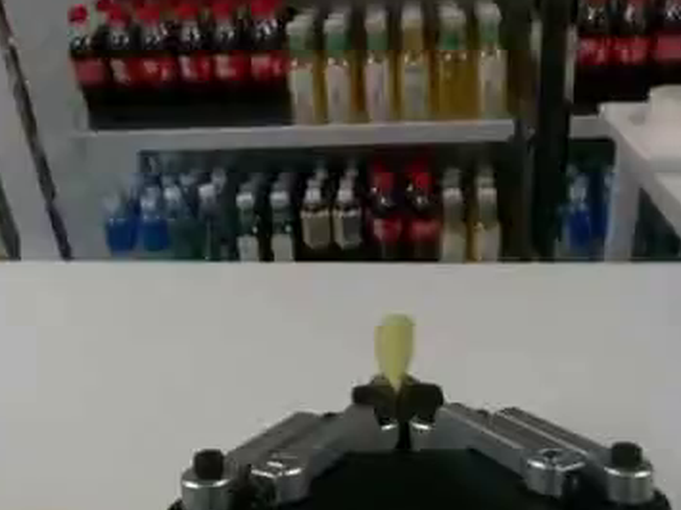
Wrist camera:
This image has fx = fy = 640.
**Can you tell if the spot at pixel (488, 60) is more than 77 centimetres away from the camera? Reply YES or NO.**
YES

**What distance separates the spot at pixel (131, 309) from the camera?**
52.9 centimetres

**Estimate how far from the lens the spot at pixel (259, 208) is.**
135.5 centimetres

